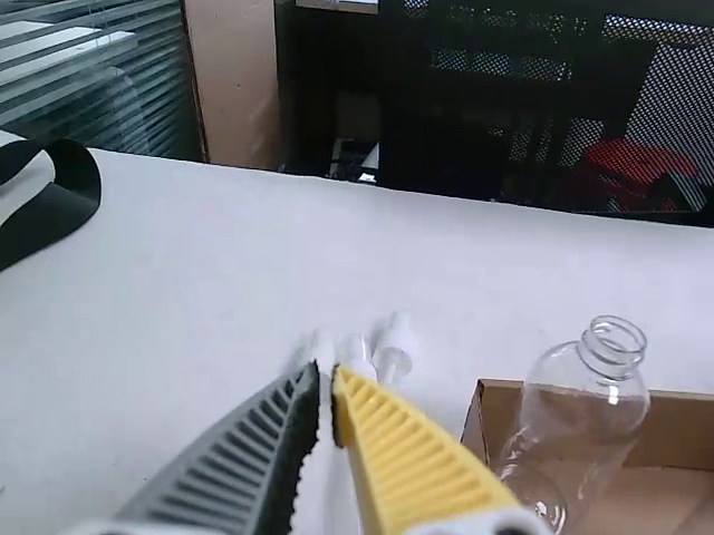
Operator: What distance is pixel [650, 317] from the camera at? Report lengths in inches. Reply in plain English.
Robot: The depth is 13.9 in.
Operator: What depth does the camera see pixel [40, 434] at? Report lengths in inches. Reply in plain English.
Robot: 10.5 in or so.
Operator: how much further is pixel [697, 75] than pixel [527, 472] from the cam
Report lengths in inches. Reply in plain English.
Robot: Close to 14.6 in.
Operator: Estimate the distance from the camera to pixel [54, 406]. Report lengths in inches. Reply in plain English.
Robot: Depth: 11.1 in.
Operator: How far away does pixel [45, 166] sit from the point where this was shot? Report lengths in inches. Reply in plain English.
Robot: Maybe 19.6 in.
